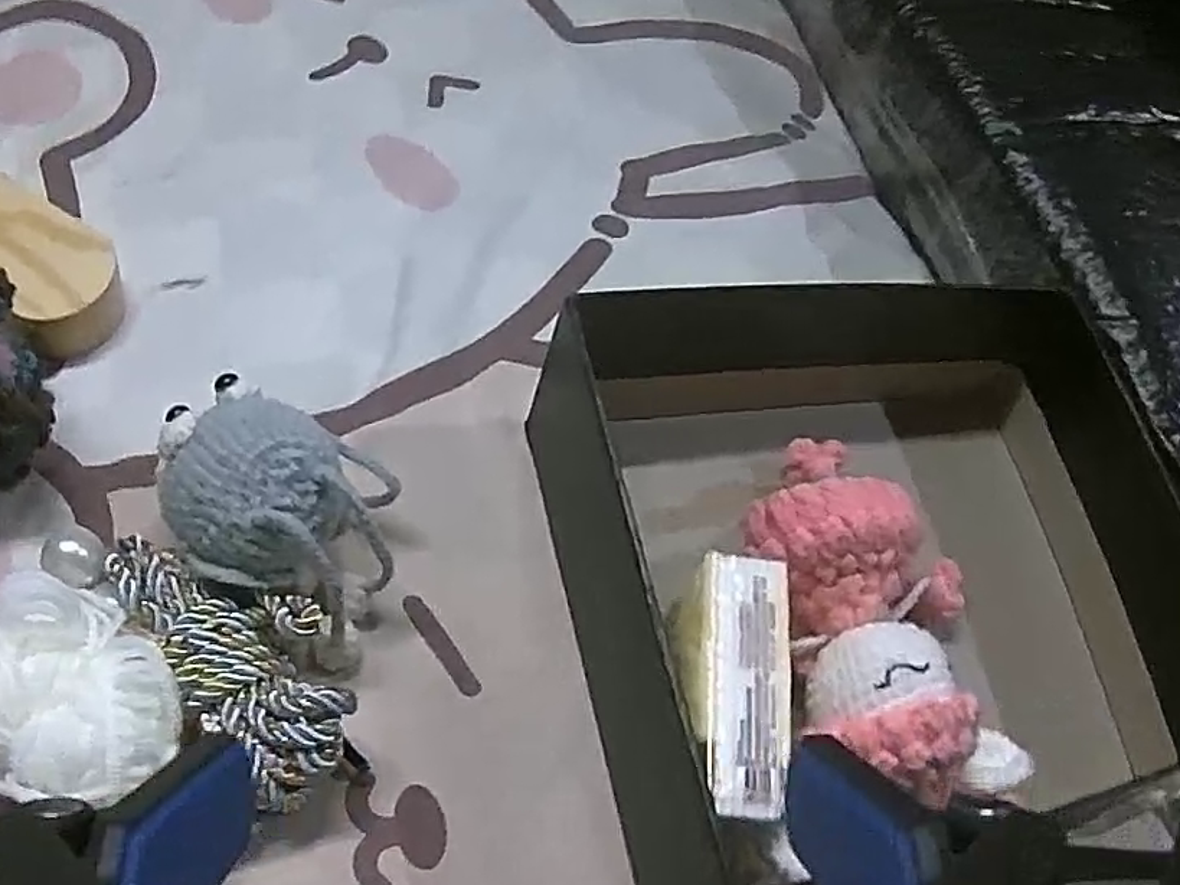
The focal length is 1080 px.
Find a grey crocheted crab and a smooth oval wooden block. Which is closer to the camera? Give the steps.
Grey crocheted crab: pixel (252, 483), depth ≈ 27.8 cm
Smooth oval wooden block: pixel (61, 268), depth ≈ 33.7 cm
Depths: 27.8 < 33.7
Closer: grey crocheted crab
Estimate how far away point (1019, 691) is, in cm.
34.4
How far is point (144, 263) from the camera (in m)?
0.370
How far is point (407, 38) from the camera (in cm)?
44.7
